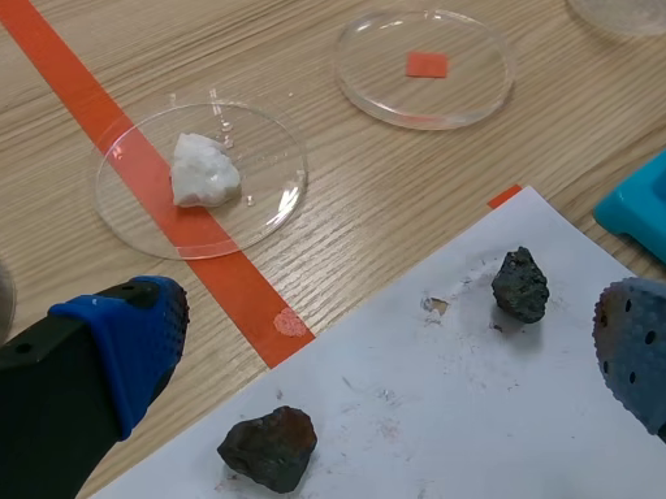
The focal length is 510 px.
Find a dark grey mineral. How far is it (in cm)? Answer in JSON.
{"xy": [520, 291], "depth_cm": 17.8}
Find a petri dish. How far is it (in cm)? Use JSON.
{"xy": [376, 43], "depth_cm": 27.2}
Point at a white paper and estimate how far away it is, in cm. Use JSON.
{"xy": [480, 472], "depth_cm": 16.3}
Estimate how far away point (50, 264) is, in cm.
19.8
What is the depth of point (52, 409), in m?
0.074
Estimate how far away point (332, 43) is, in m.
0.272
